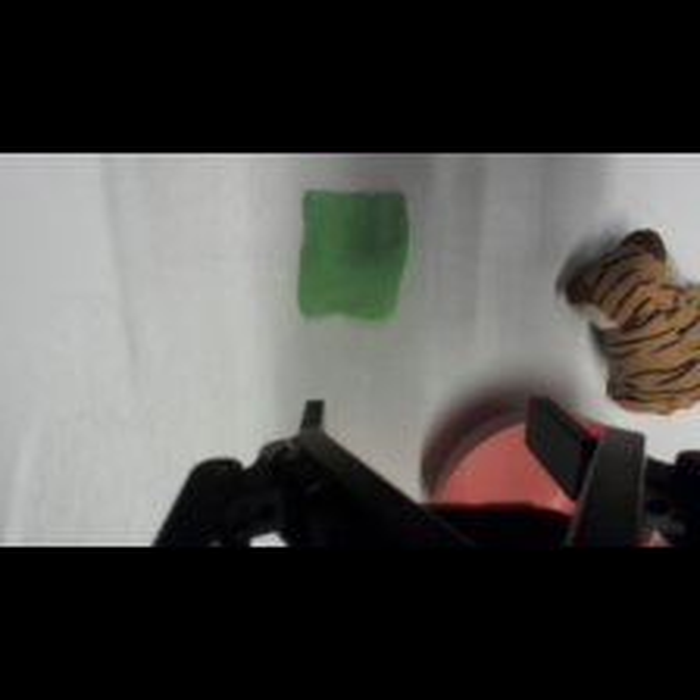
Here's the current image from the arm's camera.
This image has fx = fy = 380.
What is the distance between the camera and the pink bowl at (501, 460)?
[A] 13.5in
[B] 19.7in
[A]

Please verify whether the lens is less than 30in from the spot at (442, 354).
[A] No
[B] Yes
[B]

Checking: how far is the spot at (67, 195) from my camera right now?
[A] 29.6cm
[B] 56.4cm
[A]

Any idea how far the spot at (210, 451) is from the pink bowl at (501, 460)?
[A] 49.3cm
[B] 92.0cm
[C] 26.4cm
[C]

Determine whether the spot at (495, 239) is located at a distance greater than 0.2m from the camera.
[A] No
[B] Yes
[B]

